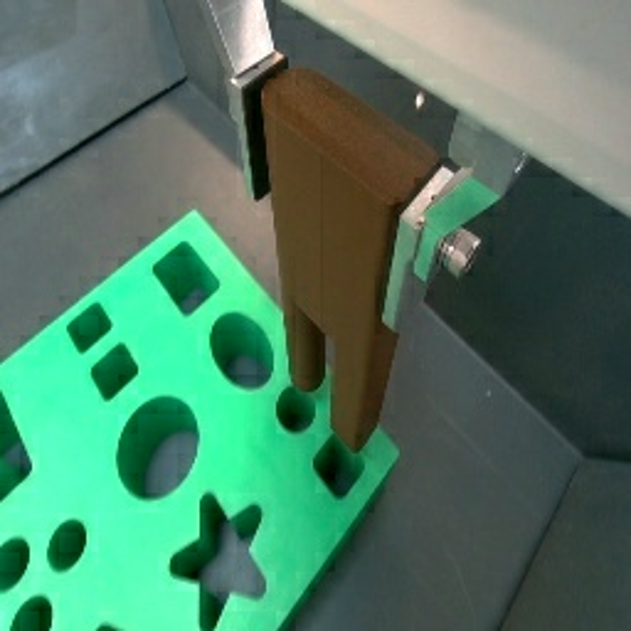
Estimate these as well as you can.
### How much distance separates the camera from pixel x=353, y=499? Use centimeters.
23.9 centimeters

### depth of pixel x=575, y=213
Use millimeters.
235 millimeters

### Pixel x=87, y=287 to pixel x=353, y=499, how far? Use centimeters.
29.8 centimeters

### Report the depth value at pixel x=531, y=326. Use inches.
11.6 inches

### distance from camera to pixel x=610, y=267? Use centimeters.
23.3 centimeters

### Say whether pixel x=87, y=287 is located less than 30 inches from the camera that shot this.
yes

